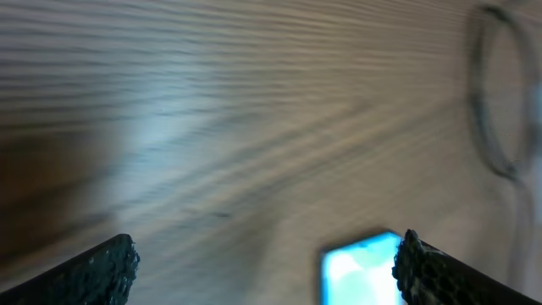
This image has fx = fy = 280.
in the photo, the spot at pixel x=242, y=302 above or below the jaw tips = below
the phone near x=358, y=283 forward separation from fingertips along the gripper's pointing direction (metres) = 0.057
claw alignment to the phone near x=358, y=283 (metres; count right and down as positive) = [0.060, 0.088]
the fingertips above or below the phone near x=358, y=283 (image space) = above
